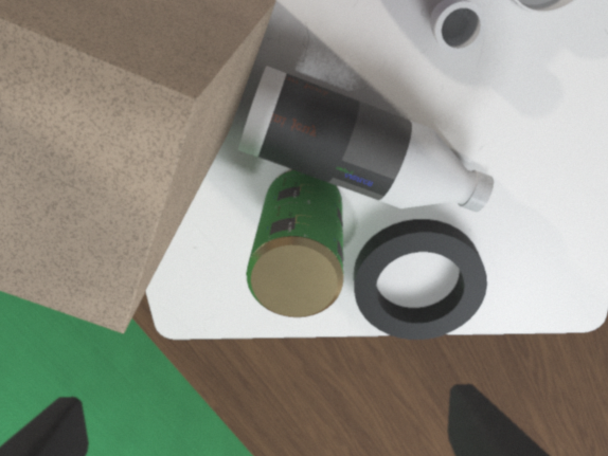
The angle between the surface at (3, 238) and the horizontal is 0°.
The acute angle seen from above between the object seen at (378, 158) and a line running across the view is 20°.
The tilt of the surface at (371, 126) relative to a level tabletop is 51°.
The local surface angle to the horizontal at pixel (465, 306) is 1°.
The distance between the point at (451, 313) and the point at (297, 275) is 7.6 inches.
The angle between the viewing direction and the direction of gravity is 29°.
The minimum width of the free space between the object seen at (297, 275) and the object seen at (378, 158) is 0.3 inches.
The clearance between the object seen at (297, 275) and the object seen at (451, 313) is 1.4 inches.
